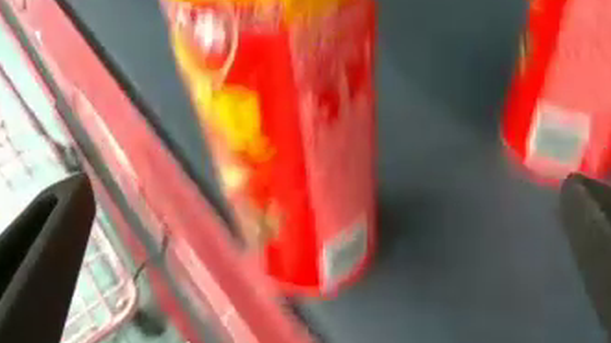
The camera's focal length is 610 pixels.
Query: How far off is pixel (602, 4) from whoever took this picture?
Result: 9.4 inches
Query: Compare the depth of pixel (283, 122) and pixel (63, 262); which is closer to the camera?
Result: pixel (63, 262)
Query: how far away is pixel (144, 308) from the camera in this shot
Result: 51.2 inches
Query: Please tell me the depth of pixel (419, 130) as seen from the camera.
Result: 13.5 inches
